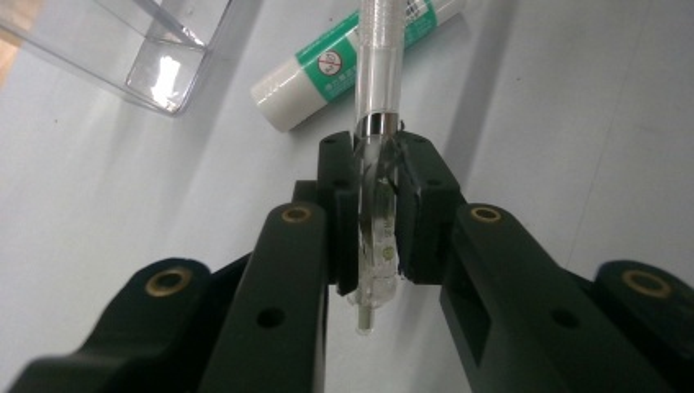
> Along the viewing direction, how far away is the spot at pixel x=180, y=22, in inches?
It's 8.5 in away.
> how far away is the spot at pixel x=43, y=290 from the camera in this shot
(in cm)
It's roughly 21.1 cm from the lens.
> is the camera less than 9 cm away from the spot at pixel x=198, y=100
no
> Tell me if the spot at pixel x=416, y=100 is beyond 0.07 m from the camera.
yes
